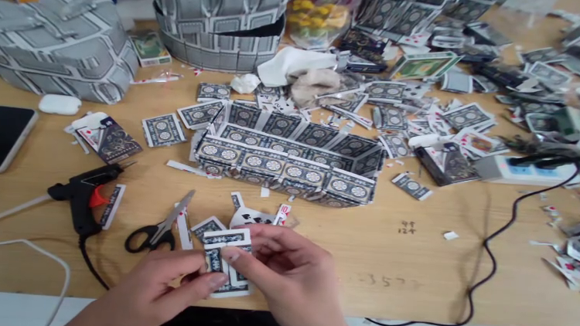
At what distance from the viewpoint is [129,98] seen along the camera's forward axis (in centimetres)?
38.9

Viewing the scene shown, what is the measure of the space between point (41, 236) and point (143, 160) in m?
0.19

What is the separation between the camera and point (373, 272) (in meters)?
0.35

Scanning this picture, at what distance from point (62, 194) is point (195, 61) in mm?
383

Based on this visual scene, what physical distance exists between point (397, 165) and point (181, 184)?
36.1cm

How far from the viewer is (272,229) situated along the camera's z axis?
8.94 inches

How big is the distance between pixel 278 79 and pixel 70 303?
520 millimetres

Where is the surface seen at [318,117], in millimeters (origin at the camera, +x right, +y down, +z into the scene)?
(46, -106, 473)

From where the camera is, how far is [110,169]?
0.963 ft

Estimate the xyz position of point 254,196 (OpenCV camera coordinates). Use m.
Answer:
(-0.052, 0.067, 0.358)

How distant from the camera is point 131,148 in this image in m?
0.33

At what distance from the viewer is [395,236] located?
0.39m

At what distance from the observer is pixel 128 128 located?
0.36m

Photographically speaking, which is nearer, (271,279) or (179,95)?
(271,279)

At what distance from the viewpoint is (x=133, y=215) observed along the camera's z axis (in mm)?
289

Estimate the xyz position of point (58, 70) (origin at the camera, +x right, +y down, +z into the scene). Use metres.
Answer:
(-0.319, -0.177, 0.288)

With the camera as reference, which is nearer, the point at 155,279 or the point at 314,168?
the point at 155,279

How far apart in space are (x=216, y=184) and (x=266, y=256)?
16.2 centimetres

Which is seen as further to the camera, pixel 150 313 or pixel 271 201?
pixel 271 201

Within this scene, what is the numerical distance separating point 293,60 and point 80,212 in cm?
48.4

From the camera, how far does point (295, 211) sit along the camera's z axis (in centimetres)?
36.5
